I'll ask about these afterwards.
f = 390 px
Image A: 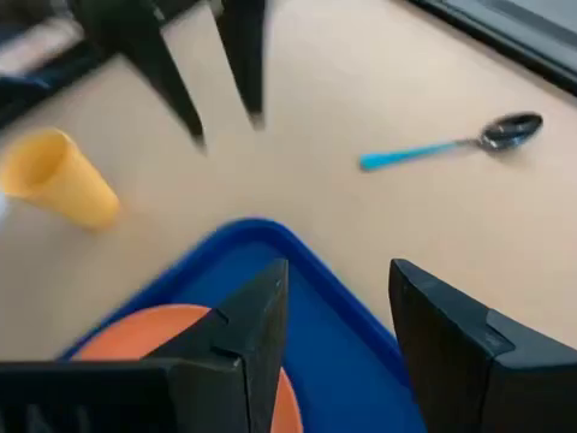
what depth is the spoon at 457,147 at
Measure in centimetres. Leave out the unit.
45.0
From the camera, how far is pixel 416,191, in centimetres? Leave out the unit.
43.4
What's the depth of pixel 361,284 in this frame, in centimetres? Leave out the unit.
39.9
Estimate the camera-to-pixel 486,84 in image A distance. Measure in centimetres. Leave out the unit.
48.6
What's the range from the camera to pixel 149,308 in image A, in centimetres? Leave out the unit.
42.1
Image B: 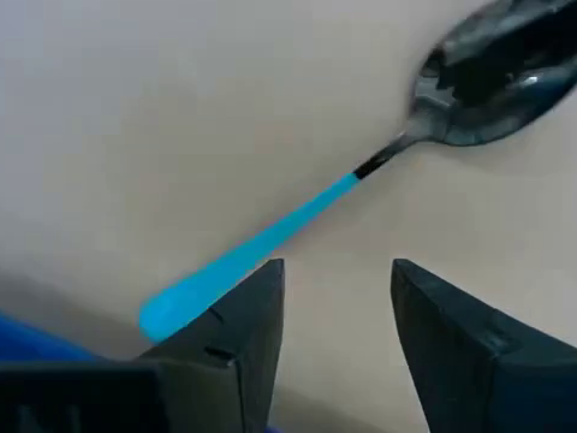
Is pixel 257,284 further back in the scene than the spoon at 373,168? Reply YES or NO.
NO.
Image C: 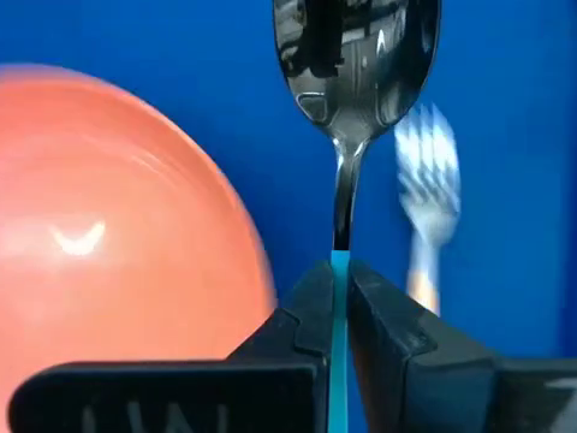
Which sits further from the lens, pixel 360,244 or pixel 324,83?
pixel 360,244
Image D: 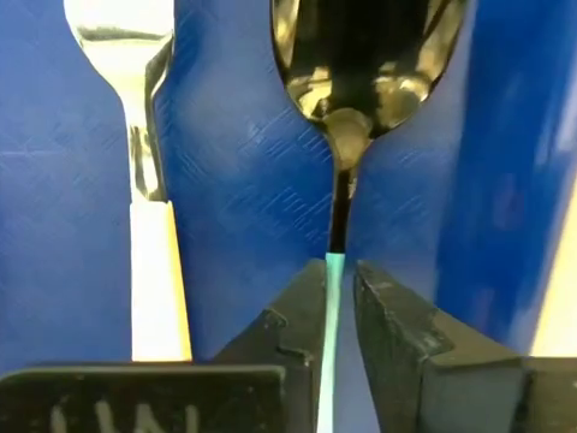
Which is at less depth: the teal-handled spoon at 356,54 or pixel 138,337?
teal-handled spoon at 356,54
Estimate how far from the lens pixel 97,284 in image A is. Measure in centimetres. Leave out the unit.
47.2
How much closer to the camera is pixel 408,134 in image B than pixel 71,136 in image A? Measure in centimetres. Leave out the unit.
44.6
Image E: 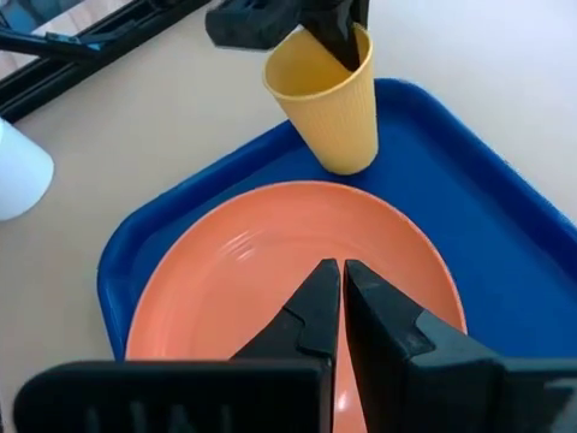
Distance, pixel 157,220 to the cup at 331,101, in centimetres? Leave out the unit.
20.4
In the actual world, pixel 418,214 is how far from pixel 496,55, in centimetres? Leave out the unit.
21.0
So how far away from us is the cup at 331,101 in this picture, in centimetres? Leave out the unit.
27.7
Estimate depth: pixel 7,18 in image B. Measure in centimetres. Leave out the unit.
16.8
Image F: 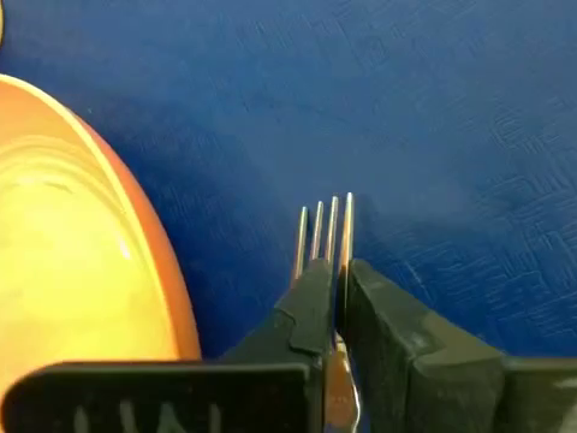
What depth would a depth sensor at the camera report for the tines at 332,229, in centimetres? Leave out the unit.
12.8
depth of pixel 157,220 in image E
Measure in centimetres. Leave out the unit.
37.9
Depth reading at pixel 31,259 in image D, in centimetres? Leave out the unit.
12.2
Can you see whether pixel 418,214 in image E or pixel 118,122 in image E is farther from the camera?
pixel 118,122 in image E
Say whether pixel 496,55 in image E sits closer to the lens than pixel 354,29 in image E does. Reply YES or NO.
NO.
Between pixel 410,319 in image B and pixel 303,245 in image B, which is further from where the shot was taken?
pixel 303,245 in image B
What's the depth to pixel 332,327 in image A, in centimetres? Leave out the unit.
37.9
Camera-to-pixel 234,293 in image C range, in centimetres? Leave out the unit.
22.2
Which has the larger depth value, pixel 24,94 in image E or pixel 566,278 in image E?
pixel 24,94 in image E
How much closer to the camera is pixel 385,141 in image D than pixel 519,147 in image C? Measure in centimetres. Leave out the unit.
10.5
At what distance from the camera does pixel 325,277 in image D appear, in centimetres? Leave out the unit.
9.2
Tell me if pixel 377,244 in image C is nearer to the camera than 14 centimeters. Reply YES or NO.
NO.
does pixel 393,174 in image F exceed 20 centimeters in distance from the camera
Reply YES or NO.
NO.
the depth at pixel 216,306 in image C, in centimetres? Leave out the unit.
22.5
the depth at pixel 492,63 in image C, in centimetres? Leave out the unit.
20.8
